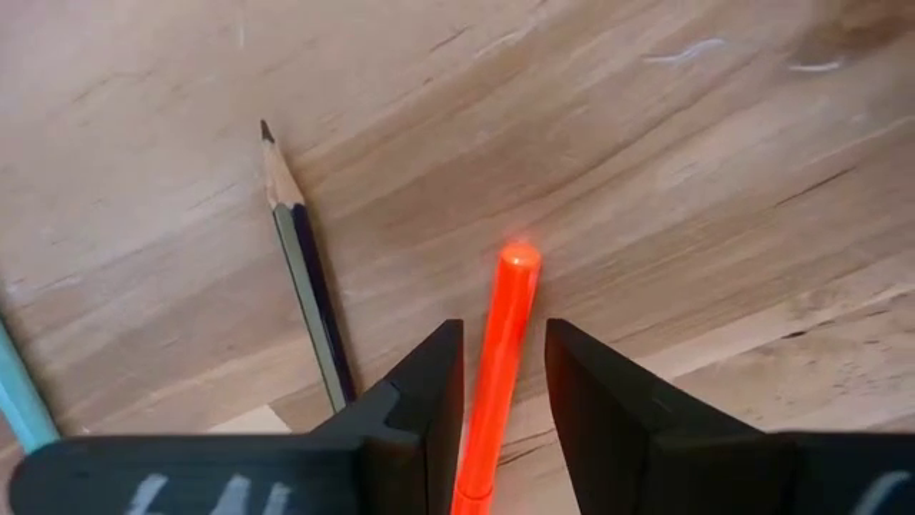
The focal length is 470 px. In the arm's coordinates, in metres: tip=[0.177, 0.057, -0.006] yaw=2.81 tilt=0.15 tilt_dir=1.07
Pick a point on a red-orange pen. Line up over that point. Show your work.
Red-orange pen: at (519, 256)
Spot straight below the gripper: (510, 332)
Offset right in the image ≈ 0.001 m
Offset up in the image ≈ 0.018 m
Image right, in the arm's axes = (cos(yaw), sin(yaw)) = (cos(2.81), sin(2.81)) = (-0.946, 0.326)
Image up, in the arm's axes = (-sin(yaw), cos(yaw)) = (-0.326, -0.946)
Move = offset right * image right + offset up * image up = 0.001 * (-0.946, 0.326) + 0.018 * (-0.326, -0.946) = (-0.007, -0.017) m
Target = tip + move = (0.177, 0.057) + (-0.007, -0.017) = (0.170, 0.040) m
Length of the move = sqrt((-0.007)^2 + (-0.017)^2) = 0.018 m
Lined up to begin with (within 0.02 m)? 0.018 < 0.02, so yes
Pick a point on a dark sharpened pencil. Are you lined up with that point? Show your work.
Dark sharpened pencil: at (283, 195)
Spot straight below the gripper: (510, 332)
Offset right in the image ≈ -0.049 m
Offset up in the image ≈ 0.033 m
Image right, in the arm's axes = (cos(yaw), sin(yaw)) = (cos(2.81), sin(2.81)) = (-0.946, 0.326)
Image up, in the arm's axes = (-sin(yaw), cos(yaw)) = (-0.326, -0.946)
Move = offset right * image right + offset up * image up = -0.049 * (-0.946, 0.326) + 0.033 * (-0.326, -0.946) = (0.036, -0.047) m
Target = tip + move = (0.177, 0.057) + (0.036, -0.047) = (0.213, 0.010) m
Length of the move = sqrt(0.036^2 + (-0.047)^2) = 0.059 m
Lined up (within 0.02 m)? 0.059 >= 0.02, so no
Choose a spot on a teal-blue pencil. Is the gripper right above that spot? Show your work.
Teal-blue pencil: at (23, 408)
Spot straight below the gripper: (510, 332)
Offset right in the image ≈ -0.128 m
Offset up in the image ≈ -0.026 m
Image right, in the arm's axes = (cos(yaw), sin(yaw)) = (cos(2.81), sin(2.81)) = (-0.946, 0.326)
Image up, in the arm's axes = (-sin(yaw), cos(yaw)) = (-0.326, -0.946)
Move = offset right * image right + offset up * image up = -0.128 * (-0.946, 0.326) + (-0.026) * (-0.326, -0.946) = (0.130, -0.017) m
Target = tip + move = (0.177, 0.057) + (0.130, -0.017) = (0.307, 0.040) m
Length of the move = sqrt(0.130^2 + (-0.017)^2) = 0.131 m
Lined up (within 0.02 m)? 0.131 >= 0.02, so no
